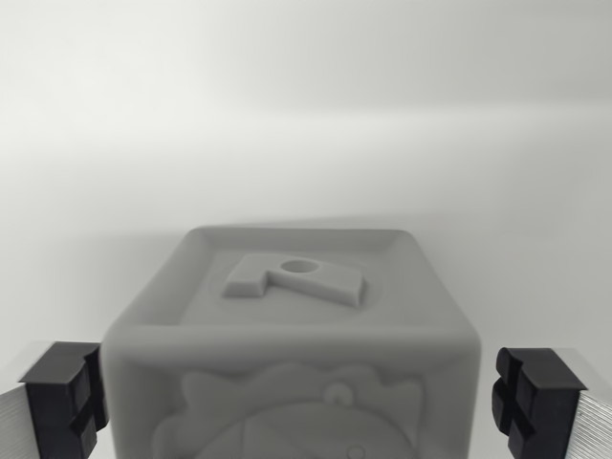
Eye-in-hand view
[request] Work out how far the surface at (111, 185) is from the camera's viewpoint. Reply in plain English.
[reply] Around 11.4 centimeters.
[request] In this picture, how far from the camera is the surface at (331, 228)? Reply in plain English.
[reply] It's about 11.7 centimeters away.
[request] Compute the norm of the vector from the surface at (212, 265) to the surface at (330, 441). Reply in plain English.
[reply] Approximately 4.5 centimeters.
